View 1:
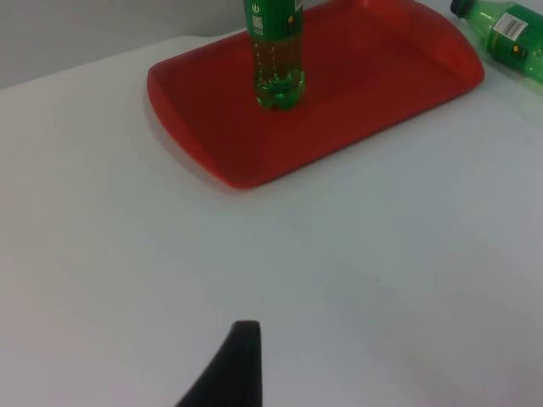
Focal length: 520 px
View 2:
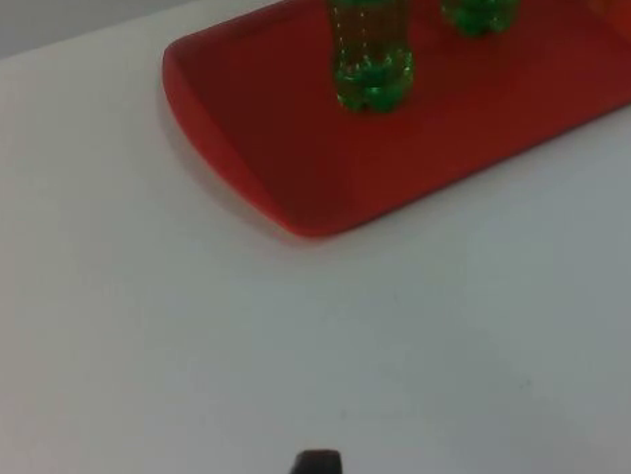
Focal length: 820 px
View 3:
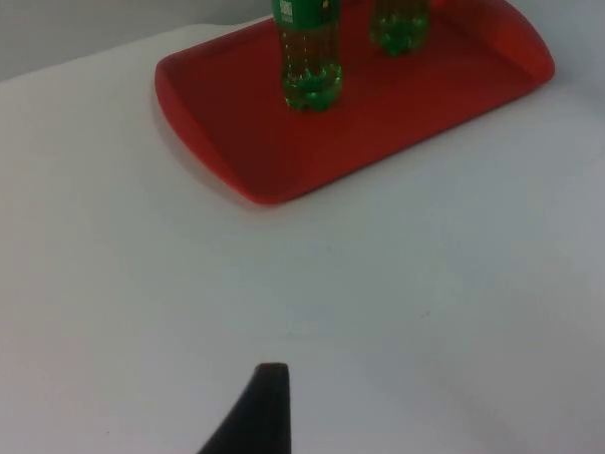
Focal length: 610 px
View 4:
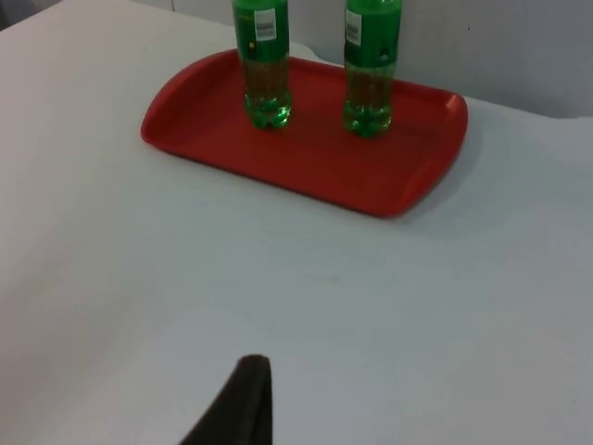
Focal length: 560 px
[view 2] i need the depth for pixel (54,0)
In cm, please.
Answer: 70.4 cm
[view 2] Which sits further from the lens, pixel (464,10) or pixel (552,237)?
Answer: pixel (464,10)
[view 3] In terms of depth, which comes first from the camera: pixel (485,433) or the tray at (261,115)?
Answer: pixel (485,433)
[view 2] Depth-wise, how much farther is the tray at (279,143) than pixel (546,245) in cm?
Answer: 8.6 cm
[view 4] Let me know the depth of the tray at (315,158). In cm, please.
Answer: 67.0 cm
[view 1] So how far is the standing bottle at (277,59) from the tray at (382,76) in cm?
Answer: 15.4 cm
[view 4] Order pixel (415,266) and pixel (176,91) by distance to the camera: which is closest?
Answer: pixel (415,266)
